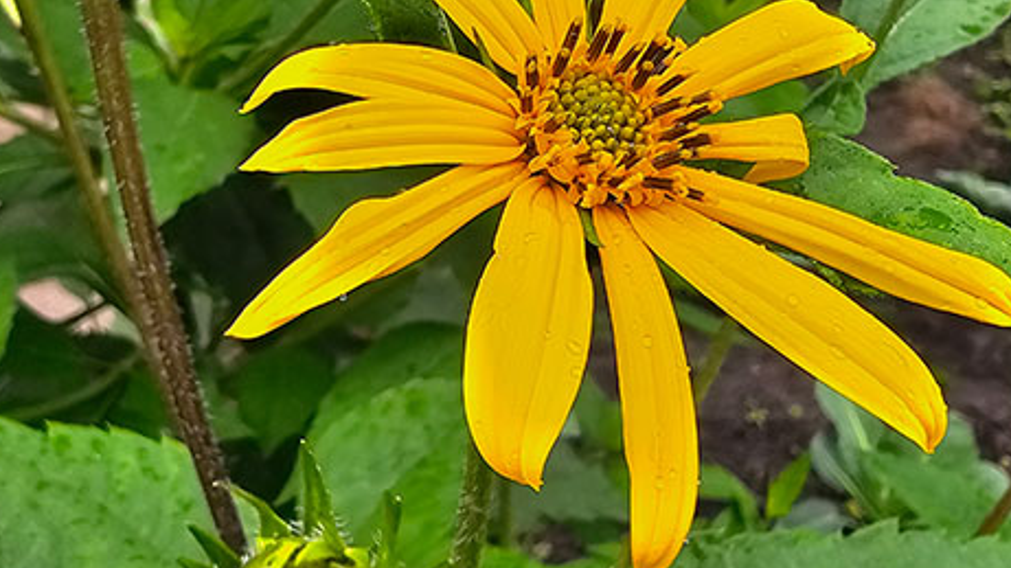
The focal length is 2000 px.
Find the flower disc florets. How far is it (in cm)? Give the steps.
Location: (610, 119)
Endpoints: (527, 62), (689, 187)
Size in the image = sqrt((689 - 527)^2 + (187 - 62)^2) = 205 px
Physical size ≈ 2.5 cm
Distance = focal length * physical size / size in the image = 2000 * 2.5 / 205 = 24.4 cm
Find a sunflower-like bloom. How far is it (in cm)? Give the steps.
Location: (619, 174)
Endpoints: (310, 49), (941, 404)
Size in the image = sqrt((941 - 310)^2 + (404 - 49)^2) = 724 px
Physical size ≈ 8.2 cm
Distance = focal length * physical size / size in the image = 2000 * 8.2 / 724 = 22.7 cm
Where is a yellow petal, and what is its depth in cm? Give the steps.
Location: (648, 398)
Endpoints: (617, 209), (669, 564)
Size in the image = sqrt((669 - 617)^2 + (564 - 209)^2) = 359 px
Physical size ≈ 3.8 cm
Distance = focal length * physical size / size in the image = 2000 * 3.8 / 359 = 21.2 cm
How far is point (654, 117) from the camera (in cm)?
24.4
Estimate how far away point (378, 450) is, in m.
0.304
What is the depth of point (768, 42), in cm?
24.3
